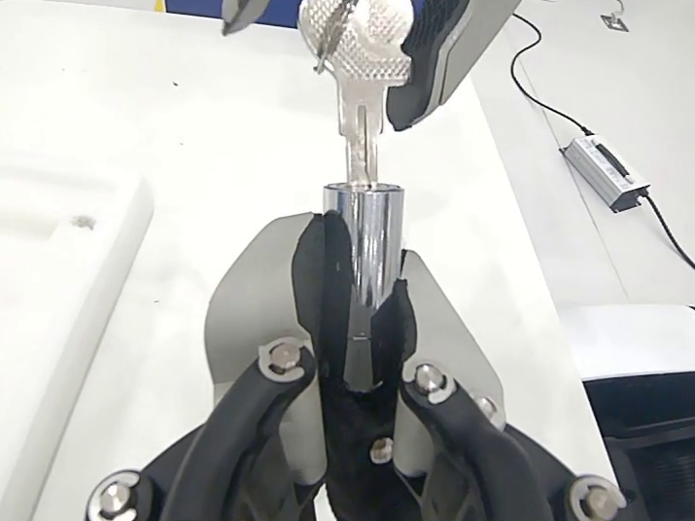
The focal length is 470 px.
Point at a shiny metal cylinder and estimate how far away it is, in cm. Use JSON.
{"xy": [371, 215], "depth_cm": 10.2}
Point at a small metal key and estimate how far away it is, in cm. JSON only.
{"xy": [354, 26], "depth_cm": 9.7}
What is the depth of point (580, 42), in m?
2.08
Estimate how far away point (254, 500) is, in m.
0.07
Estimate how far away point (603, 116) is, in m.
1.77
